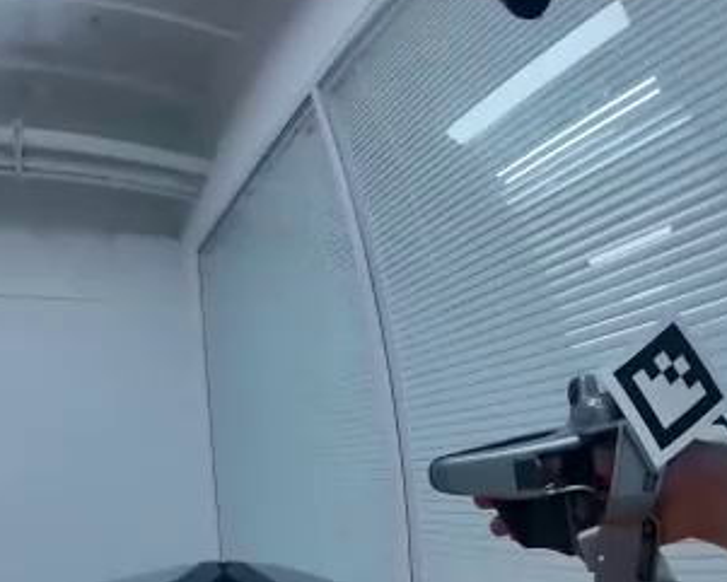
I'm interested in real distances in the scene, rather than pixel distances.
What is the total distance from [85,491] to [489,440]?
1.66m

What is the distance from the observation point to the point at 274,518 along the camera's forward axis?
3.582 ft

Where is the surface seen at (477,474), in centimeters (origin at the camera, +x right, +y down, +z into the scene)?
(8.5, 12.0, 24.3)

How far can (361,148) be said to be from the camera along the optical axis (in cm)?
109.3

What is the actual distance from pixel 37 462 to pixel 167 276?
127.9 centimetres

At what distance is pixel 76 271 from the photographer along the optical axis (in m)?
1.60

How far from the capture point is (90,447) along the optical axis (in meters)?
1.25

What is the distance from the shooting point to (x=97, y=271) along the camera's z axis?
1685 mm

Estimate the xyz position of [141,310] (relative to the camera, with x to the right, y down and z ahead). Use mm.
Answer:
(-1186, 60, 1751)

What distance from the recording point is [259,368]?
130.1cm

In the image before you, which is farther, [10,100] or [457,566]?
[10,100]

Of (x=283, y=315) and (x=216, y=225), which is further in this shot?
(x=216, y=225)

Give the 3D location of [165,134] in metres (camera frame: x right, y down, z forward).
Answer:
(-1.203, -1.113, 2.182)

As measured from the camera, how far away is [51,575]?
2.832 feet

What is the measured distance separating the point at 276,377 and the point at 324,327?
29.6 centimetres

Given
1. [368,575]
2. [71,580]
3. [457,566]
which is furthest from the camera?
[71,580]

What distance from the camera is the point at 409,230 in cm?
93.4

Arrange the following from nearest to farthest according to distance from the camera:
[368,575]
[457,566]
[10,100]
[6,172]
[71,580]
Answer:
[457,566] < [368,575] < [71,580] < [6,172] < [10,100]

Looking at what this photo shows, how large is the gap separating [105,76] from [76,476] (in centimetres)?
218.1

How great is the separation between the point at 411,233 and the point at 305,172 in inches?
20.54

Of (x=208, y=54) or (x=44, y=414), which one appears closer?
(x=44, y=414)

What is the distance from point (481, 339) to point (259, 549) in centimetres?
109.5

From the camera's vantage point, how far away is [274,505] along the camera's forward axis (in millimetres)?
1103
